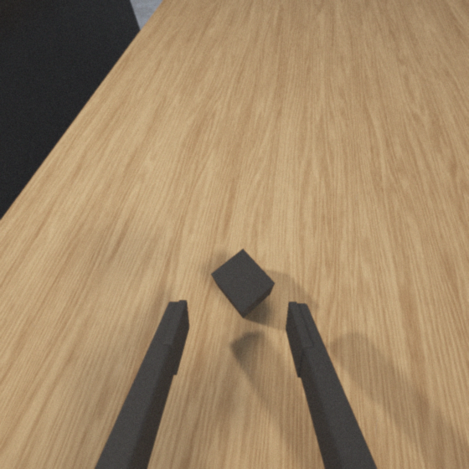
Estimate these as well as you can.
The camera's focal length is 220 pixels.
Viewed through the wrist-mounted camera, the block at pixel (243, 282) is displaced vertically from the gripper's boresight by 0.012m up.
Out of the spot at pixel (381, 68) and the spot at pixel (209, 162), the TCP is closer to the spot at pixel (209, 162).
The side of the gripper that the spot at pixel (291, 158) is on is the right.
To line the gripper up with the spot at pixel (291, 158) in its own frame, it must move 0.087m up.
